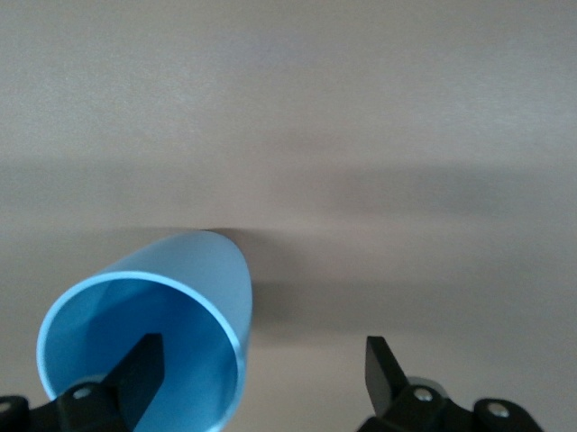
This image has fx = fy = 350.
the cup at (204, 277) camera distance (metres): 0.14
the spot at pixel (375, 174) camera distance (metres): 0.22
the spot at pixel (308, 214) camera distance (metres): 0.23
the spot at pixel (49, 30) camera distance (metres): 0.20
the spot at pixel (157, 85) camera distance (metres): 0.21
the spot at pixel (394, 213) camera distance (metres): 0.23
